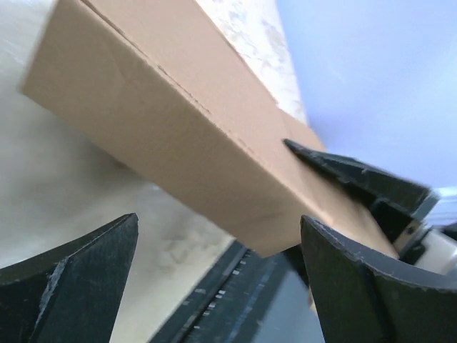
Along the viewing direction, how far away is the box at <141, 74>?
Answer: About 13.4 cm
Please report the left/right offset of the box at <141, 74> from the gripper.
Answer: Left: 3.6 cm
